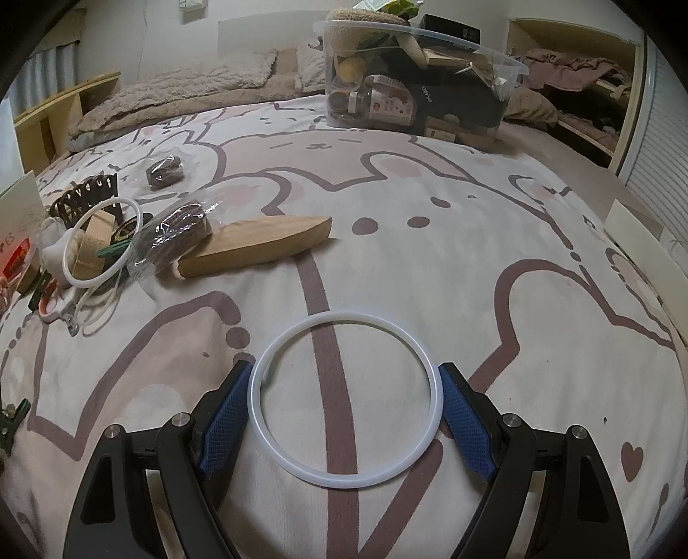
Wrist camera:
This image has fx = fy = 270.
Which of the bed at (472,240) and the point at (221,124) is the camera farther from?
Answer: Looks like the point at (221,124).
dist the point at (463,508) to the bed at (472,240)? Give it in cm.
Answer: My estimate is 17.3 centimeters.
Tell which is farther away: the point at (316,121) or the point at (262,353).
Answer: That would be the point at (316,121).
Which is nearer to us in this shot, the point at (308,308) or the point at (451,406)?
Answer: Pretty sure it's the point at (451,406).
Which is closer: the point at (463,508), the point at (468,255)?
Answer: I'd say the point at (463,508).
